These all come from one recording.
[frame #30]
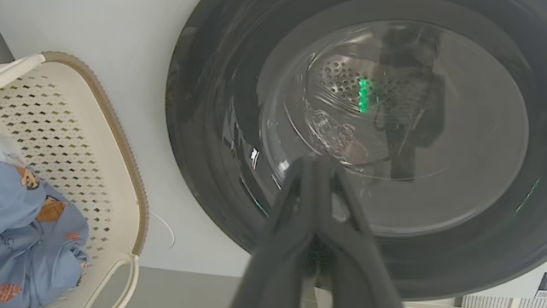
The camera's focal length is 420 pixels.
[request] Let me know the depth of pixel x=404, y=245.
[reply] 0.528 m
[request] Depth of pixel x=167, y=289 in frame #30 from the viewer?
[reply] 0.920 m
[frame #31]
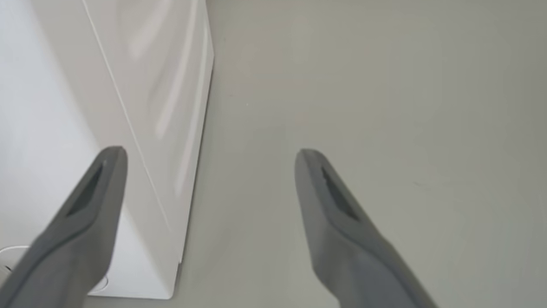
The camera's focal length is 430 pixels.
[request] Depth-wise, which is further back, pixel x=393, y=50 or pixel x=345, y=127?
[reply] Pixel x=393, y=50
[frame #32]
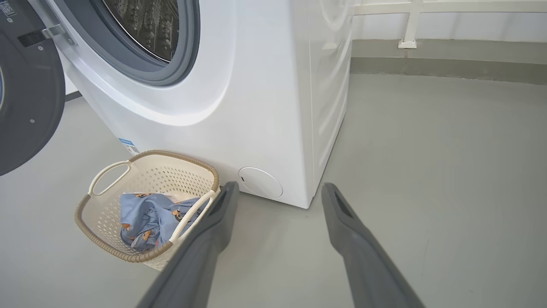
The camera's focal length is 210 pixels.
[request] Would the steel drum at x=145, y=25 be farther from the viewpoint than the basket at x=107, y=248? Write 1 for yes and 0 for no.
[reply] 1
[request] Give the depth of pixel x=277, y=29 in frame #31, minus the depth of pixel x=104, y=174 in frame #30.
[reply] 0.175 m
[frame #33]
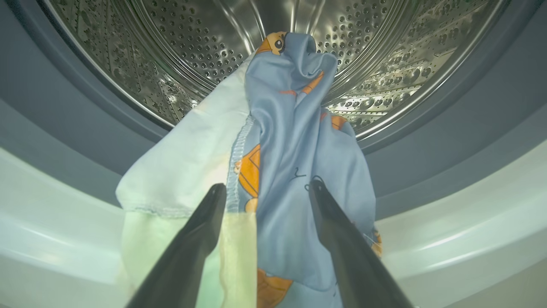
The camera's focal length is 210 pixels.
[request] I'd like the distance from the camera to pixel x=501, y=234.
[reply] 0.144 m
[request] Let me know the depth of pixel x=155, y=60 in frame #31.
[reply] 0.356 m
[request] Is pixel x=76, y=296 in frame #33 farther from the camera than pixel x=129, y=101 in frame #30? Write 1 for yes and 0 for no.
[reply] 0
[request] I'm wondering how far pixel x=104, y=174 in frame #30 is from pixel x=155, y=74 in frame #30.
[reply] 0.158 m
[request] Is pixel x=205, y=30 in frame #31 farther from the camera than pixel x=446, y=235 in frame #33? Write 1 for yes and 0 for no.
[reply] 1
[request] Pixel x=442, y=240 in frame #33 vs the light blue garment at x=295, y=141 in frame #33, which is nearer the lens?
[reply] The light blue garment at x=295, y=141 in frame #33
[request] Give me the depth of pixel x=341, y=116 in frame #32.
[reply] 0.602 m
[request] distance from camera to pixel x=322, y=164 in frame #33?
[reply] 0.129 m
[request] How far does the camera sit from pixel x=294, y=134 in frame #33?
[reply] 0.123 m
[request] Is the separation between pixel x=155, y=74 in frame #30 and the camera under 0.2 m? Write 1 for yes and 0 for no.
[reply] 0
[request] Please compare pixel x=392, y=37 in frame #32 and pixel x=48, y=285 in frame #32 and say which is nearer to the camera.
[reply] Pixel x=48, y=285 in frame #32
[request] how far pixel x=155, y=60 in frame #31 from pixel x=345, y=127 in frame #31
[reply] 0.291 m
